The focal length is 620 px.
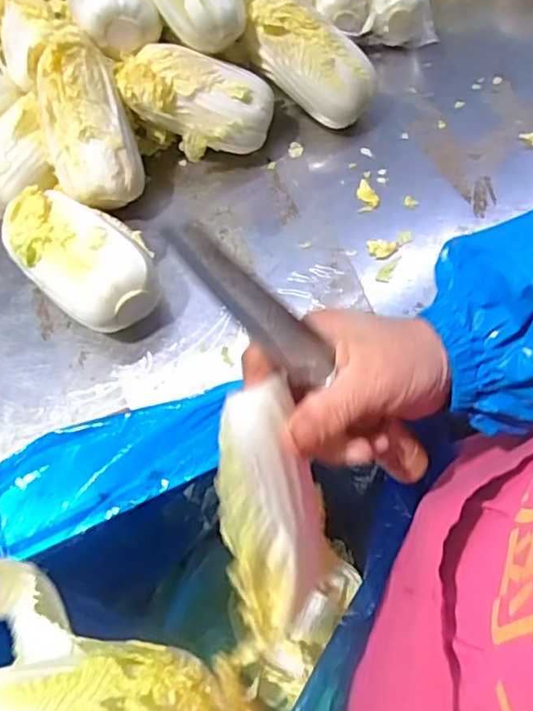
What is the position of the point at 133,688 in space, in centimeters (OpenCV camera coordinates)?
(-6.5, 16.4, 32.6)

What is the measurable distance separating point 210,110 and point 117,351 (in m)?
0.229

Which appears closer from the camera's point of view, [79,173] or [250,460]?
[250,460]

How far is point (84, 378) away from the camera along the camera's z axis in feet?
1.696

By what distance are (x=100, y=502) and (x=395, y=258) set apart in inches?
12.40

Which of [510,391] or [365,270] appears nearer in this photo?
[510,391]

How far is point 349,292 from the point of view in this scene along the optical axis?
1.754 ft

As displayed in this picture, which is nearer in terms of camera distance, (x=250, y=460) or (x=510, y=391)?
(x=250, y=460)

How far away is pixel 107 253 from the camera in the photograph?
1.596 ft

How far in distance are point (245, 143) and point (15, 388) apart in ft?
0.961

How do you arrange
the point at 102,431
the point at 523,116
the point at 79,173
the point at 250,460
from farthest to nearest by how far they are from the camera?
the point at 523,116 > the point at 79,173 > the point at 102,431 > the point at 250,460

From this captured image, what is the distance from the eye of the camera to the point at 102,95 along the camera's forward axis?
524 mm

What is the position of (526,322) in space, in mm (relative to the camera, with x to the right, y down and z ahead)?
(130, -16, 299)

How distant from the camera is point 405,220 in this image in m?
0.561

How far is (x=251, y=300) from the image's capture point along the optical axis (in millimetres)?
543

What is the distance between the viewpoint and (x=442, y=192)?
22.53 inches

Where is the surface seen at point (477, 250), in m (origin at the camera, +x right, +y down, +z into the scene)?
(0.113, -0.056, 0.318)

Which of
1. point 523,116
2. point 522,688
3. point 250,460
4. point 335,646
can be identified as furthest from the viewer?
point 523,116

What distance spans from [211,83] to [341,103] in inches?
5.04

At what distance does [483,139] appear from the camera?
59.9 cm

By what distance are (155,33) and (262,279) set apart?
24.1 cm

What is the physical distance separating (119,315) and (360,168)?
0.275 metres

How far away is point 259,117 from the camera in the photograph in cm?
55.7
